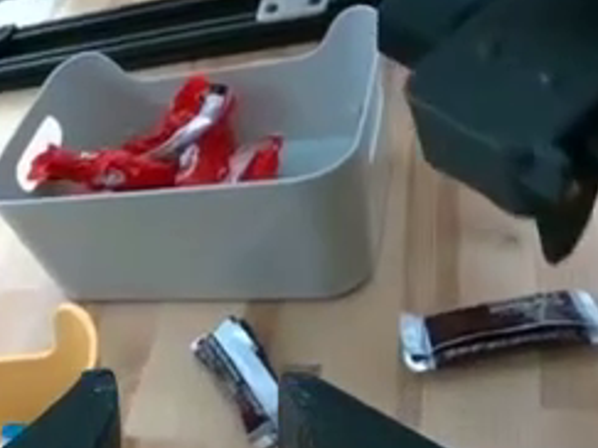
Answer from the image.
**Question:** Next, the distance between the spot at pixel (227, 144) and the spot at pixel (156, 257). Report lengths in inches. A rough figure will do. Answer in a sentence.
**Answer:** The actual distance between the spot at pixel (227, 144) and the spot at pixel (156, 257) is close to 4 in.

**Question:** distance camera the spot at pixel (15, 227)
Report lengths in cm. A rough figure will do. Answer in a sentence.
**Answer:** Measured from the camera, the spot at pixel (15, 227) is 39 cm away.

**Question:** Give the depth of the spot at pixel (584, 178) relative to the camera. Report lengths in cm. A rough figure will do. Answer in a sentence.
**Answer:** In camera coordinates, the spot at pixel (584, 178) has a depth of 22 cm.

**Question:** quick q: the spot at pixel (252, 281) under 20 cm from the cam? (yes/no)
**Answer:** no

